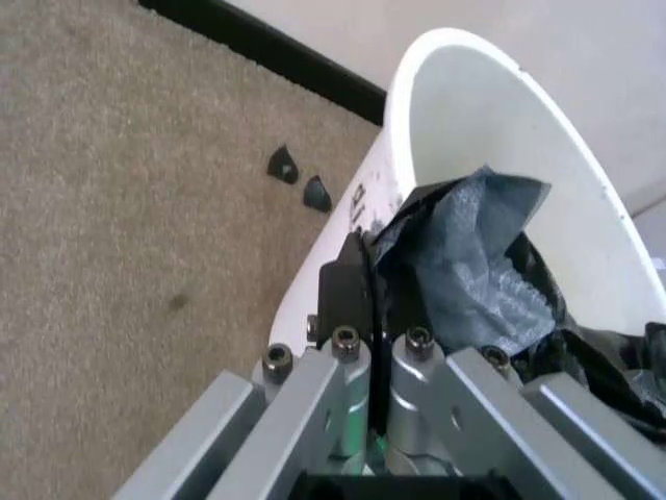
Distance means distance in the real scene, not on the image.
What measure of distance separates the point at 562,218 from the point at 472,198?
0.269 meters

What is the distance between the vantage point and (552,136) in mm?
293

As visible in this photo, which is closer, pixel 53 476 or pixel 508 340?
pixel 508 340

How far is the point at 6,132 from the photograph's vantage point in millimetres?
314

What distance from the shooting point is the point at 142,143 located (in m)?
0.379

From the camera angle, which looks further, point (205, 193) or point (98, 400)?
point (205, 193)

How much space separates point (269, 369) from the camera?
0.088m

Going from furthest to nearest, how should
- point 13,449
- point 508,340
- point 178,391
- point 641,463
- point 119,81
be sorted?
point 119,81
point 178,391
point 13,449
point 508,340
point 641,463

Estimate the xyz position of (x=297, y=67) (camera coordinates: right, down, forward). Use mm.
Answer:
(-56, -220, 525)

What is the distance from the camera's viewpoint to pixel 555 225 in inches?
12.29

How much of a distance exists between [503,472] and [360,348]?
0.040m

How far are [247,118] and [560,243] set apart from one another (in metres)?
0.392

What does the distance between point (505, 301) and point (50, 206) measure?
385 millimetres

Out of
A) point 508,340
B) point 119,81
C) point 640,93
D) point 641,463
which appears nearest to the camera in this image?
point 641,463

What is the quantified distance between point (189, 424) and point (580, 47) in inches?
27.30

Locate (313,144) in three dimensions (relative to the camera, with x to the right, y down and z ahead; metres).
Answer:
(-0.029, -0.128, 0.519)

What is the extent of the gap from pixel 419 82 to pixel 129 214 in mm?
303

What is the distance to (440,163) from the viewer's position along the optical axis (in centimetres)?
31.7

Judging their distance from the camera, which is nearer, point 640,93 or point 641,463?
point 641,463

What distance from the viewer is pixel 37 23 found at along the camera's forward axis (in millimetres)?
363

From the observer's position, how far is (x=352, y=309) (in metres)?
0.104

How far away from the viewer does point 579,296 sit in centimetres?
29.7

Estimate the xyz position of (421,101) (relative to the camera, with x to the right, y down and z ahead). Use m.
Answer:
(0.065, -0.083, 0.244)
